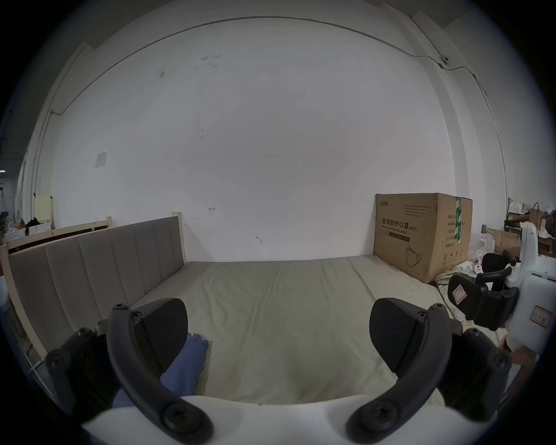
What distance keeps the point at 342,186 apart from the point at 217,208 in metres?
0.92

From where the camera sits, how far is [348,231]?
3.878ft

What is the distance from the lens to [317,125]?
1.06 m

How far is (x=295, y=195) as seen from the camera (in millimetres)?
1127

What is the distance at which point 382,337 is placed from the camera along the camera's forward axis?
6.2 centimetres

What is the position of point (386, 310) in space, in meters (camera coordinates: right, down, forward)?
(0.058, 0.047, 0.068)

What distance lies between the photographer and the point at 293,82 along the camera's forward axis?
100.4cm

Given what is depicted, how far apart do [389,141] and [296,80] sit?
92.9 cm

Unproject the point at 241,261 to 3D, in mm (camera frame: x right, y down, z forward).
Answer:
(-264, 276, 1163)

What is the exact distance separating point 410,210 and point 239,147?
3.922 ft

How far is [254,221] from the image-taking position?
113.3 cm

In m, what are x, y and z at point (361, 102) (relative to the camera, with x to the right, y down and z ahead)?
(0.707, -1.033, 1.038)

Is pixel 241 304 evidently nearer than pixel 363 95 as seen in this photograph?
Yes

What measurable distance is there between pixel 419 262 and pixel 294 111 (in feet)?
4.28

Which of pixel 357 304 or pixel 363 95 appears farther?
pixel 363 95

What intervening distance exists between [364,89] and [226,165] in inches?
54.52

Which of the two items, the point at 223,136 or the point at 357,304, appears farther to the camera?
the point at 223,136

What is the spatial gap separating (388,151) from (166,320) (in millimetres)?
1567

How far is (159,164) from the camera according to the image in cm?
103.2

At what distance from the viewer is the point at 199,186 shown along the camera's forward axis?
1079 mm

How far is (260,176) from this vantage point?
43.20 inches
